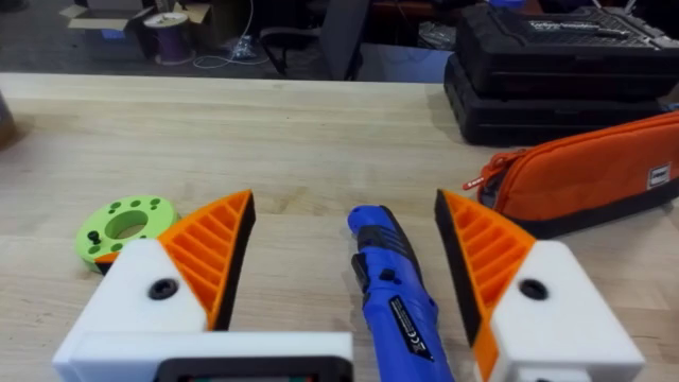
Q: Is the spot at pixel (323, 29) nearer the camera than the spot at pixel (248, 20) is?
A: Yep
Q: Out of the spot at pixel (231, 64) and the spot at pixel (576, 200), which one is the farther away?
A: The spot at pixel (231, 64).
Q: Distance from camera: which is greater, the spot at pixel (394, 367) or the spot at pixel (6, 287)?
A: The spot at pixel (6, 287) is deeper.
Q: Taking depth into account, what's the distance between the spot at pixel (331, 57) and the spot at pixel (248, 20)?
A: Around 1.99 m, point to point.
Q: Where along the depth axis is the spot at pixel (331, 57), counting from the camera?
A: About 1.34 m from the camera.
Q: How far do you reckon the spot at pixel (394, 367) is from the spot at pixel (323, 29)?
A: Somewhere around 1.47 m.
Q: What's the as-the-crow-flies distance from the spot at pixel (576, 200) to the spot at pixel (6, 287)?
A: Approximately 0.51 m.
